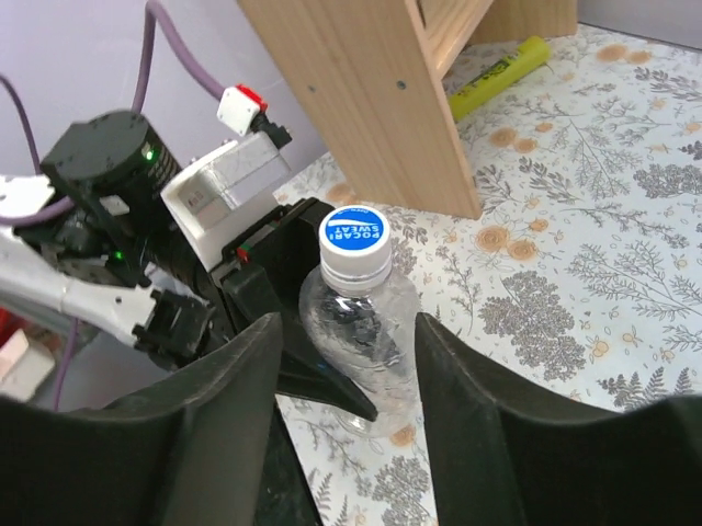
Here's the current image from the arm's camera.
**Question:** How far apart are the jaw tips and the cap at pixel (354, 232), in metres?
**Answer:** approx 0.042 m

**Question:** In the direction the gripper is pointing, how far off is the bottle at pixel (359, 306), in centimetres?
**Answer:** Looks like 3.2 cm.

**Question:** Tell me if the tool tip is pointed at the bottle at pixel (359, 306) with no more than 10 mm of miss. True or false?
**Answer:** false

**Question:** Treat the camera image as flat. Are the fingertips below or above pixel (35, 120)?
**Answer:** In the camera image, the fingertips are below pixel (35, 120).

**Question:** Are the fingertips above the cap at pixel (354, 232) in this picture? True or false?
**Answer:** False.

